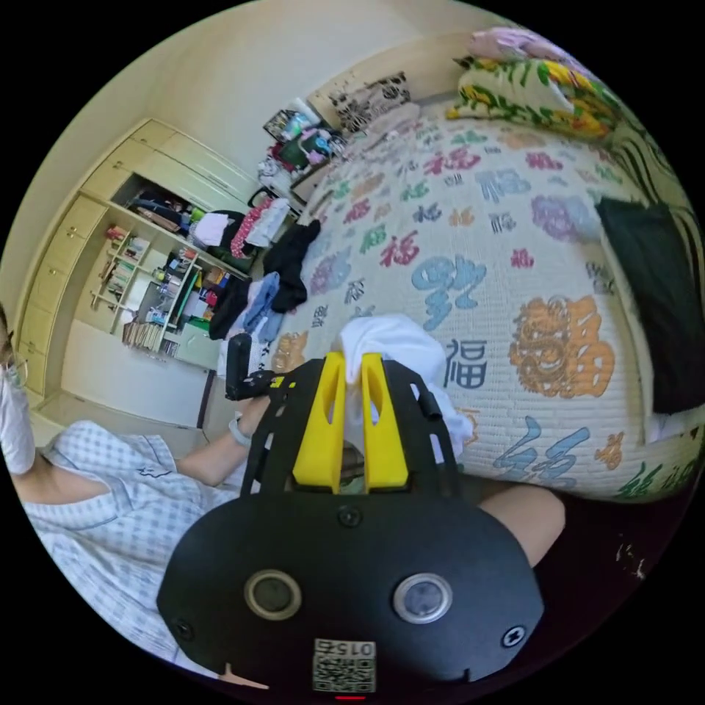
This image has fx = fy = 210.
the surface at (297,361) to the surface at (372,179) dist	0.893 metres.
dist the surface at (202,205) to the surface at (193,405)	2.808 metres.
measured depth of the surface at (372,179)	0.757 metres.
